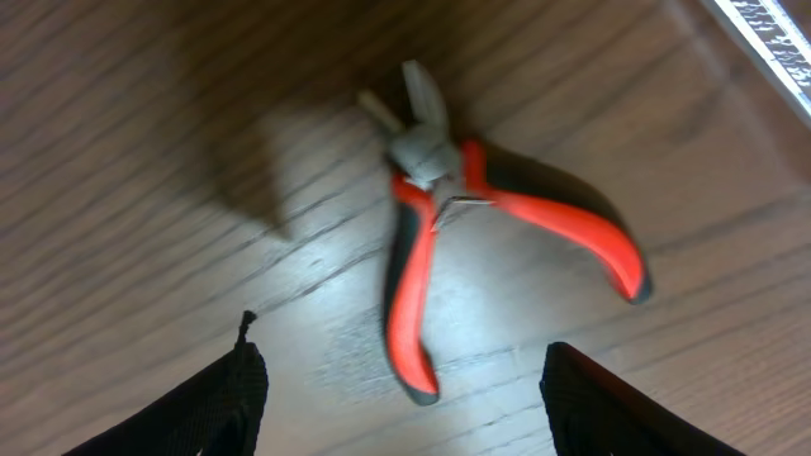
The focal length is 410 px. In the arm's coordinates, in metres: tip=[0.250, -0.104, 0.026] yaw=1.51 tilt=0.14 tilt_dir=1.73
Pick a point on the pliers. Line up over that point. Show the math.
Pliers: pixel (527, 189)
Going straight down, the gripper lands at: (388, 305)
Gap right in the picture ≈ 0.043 m
Gap up in the picture ≈ 0.032 m
Picture right, in the arm's axes = (cos(yaw), sin(yaw)) = (cos(1.51), sin(1.51)) = (0.061, 0.998)
Picture up, in the arm's axes = (-sin(yaw), cos(yaw)) = (-0.998, 0.061)
Move = gap right × picture right + gap up × picture up = 0.043 × (0.061, 0.998) + 0.032 × (-0.998, 0.061) = (-0.029, 0.045) m
Goal = tip + move = (0.250, -0.104) + (-0.029, 0.045) = (0.221, -0.059) m
Distance to move = √((-0.029)² + 0.045²) = 0.054 m
Lined up before moving (within 0.02 m)? 0.054 ≥ 0.02, so no
